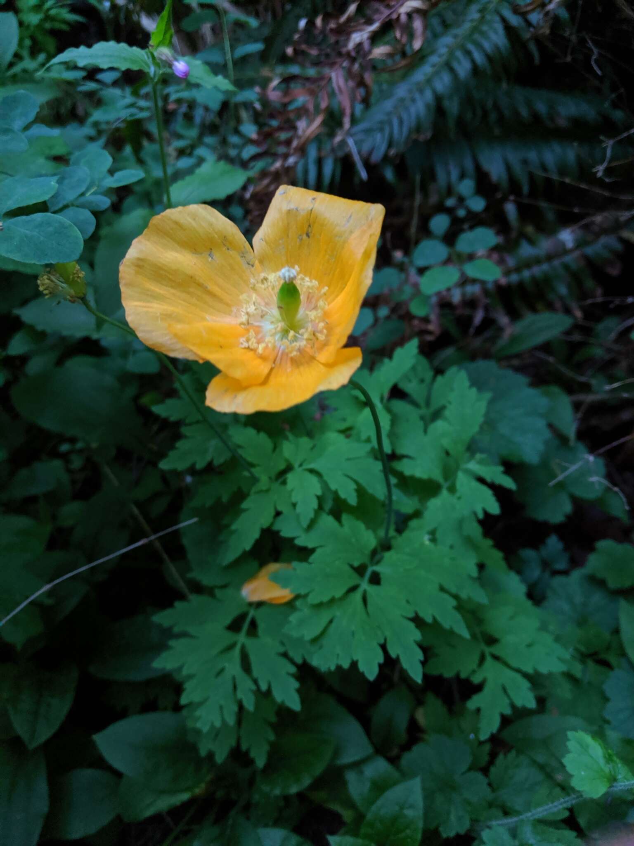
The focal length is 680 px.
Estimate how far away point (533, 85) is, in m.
0.245
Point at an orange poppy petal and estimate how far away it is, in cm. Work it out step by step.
Position in the image: (283, 384)
Opposite edges: (207, 404), (359, 364)
Size in pixels = sqrt((359 - 207)^2 + (404 - 364)^2) = 157 px
Actual size ≈ 3.2 cm
Distance from the camera = focal length * actual size / size in pixels = 680 * 3.2 / 157 = 13.9 cm
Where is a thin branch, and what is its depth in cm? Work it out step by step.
Position in the image: (149, 533)
Opposite edges: (103, 464), (189, 595)
Size in pixels = sqrt((189 - 103)^2 + (595 - 464)^2) = 157 px
Actual size ≈ 4.6 cm
Distance from the camera = focal length * actual size / size in pixels = 680 * 4.6 / 157 = 19.9 cm
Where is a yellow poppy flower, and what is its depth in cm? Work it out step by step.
Position in the image: (251, 300)
Opposite edges: (124, 307), (370, 282)
Size in pixels = sqrt((370 - 124)^2 + (307 - 282)^2) = 247 px
Actual size ≈ 5.5 cm
Distance from the camera = focal length * actual size / size in pixels = 680 * 5.5 / 247 = 15.1 cm
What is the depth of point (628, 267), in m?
0.270
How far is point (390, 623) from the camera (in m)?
0.152
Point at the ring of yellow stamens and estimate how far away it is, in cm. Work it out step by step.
Position in the image: (273, 316)
Opposite edges: (240, 340), (327, 289)
Size in pixels = sqrt((327 - 240)^2 + (340 - 289)^2) = 101 px
Actual size ≈ 2.4 cm
Distance from the camera = focal length * actual size / size in pixels = 680 * 2.4 / 101 = 16.2 cm
